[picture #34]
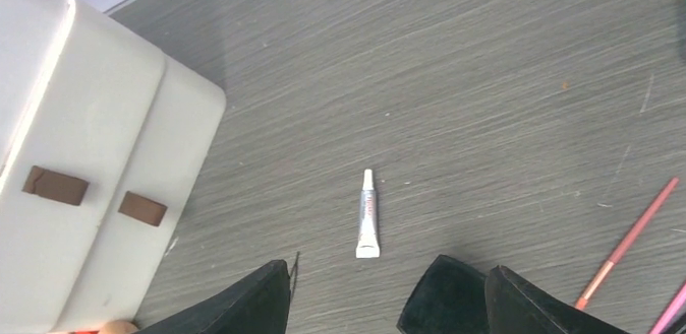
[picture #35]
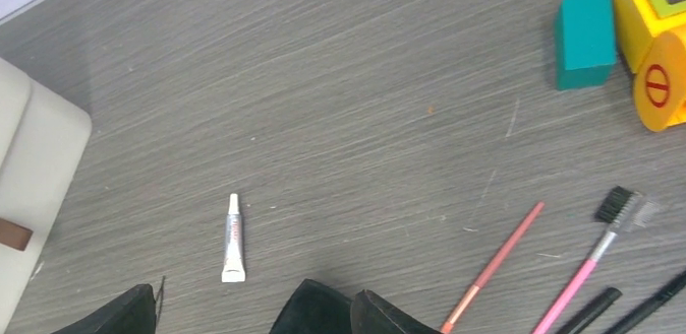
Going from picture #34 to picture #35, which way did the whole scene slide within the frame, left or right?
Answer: left
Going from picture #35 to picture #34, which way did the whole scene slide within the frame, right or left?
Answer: right
